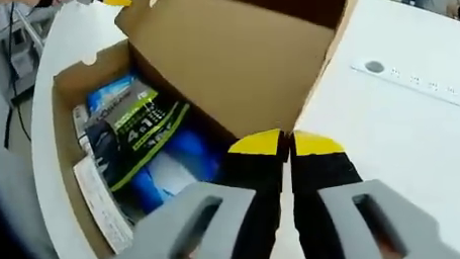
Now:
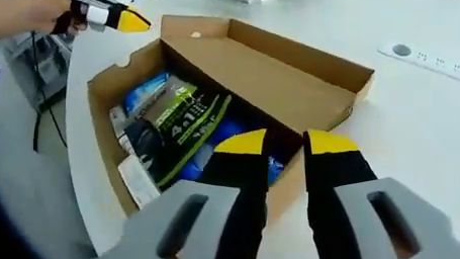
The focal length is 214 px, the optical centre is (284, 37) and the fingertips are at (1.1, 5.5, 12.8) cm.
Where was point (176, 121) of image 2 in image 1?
[134, 126]
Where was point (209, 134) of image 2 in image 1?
[164, 142]
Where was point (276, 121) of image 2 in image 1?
[230, 133]
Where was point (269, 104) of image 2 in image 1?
[226, 116]
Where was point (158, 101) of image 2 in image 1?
[120, 104]
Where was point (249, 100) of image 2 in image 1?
[205, 110]
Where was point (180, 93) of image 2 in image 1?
[142, 97]
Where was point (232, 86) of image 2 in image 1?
[190, 94]
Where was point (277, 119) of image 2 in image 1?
[230, 131]
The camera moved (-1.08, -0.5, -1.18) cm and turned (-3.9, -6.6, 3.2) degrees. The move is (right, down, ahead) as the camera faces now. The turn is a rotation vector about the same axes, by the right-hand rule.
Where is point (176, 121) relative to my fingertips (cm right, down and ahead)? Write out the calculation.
Match in image 1: (134, 126)
Lens distortion: too large to triangulate
Depth ~ 19.9 cm
Right of the camera ~ -11.9 cm
Down from the camera ~ 9.2 cm
From the fingertips = (right, down, depth) - fingertips = (-11.9, 9.2, 19.9) - (1.1, 5.5, 12.8) = (-13.0, 3.7, 7.1) cm
Between the fingers? no
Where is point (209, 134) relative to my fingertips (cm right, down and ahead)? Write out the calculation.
Match in image 1: (164, 142)
Lens distortion: too large to triangulate
Depth ~ 17.7 cm
Right of the camera ~ -7.1 cm
Down from the camera ~ 9.1 cm
From the fingertips = (right, down, depth) - fingertips = (-7.1, 9.1, 17.7) - (1.1, 5.5, 12.8) = (-8.2, 3.6, 4.9) cm
Between the fingers? no
